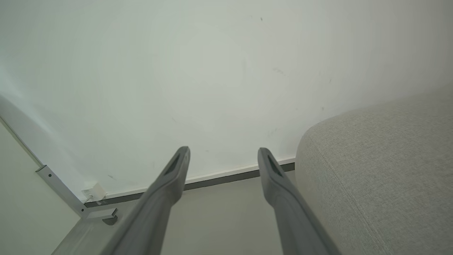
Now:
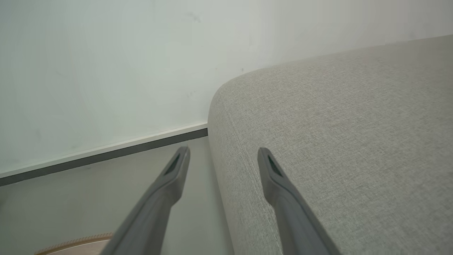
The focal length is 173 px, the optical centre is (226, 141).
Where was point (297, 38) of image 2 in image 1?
[383, 73]
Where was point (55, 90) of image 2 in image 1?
[172, 134]
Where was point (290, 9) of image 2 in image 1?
[373, 49]
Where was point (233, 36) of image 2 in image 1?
[314, 81]
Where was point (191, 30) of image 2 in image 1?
[276, 82]
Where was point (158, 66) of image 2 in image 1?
[247, 112]
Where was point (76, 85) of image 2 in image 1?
[187, 131]
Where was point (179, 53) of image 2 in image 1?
[265, 101]
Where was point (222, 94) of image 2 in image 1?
[313, 138]
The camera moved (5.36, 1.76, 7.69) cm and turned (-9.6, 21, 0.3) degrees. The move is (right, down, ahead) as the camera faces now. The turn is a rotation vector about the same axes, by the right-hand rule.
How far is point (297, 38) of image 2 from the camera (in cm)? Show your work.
Match in image 1: (383, 73)
Lens distortion: too large to triangulate
Estimated depth: about 57.0 cm
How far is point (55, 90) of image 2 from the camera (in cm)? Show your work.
Match in image 1: (172, 134)
Lens distortion: too large to triangulate
Estimated depth: about 50.6 cm
